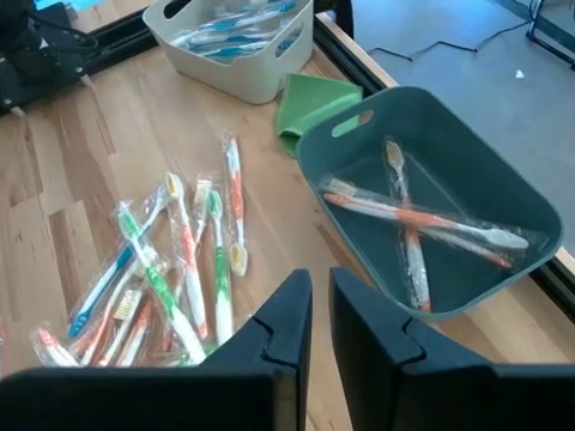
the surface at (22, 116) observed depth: 55.1 cm
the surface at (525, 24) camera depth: 165.8 cm
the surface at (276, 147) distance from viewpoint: 45.7 cm
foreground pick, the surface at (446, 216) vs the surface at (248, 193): the surface at (446, 216)
